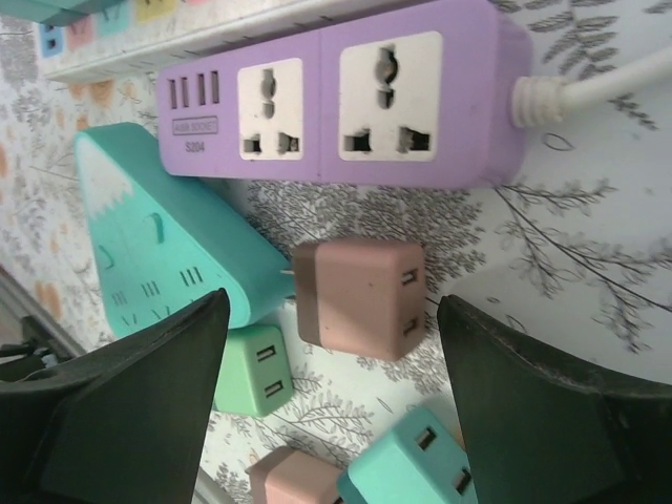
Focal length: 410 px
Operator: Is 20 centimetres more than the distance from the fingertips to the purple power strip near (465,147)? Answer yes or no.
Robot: Yes.
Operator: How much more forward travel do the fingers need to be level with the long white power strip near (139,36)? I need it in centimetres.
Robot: 12.1 centimetres.
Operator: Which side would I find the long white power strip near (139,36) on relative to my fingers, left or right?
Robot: Left.
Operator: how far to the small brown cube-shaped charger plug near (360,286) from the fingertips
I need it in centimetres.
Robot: 1.3 centimetres.
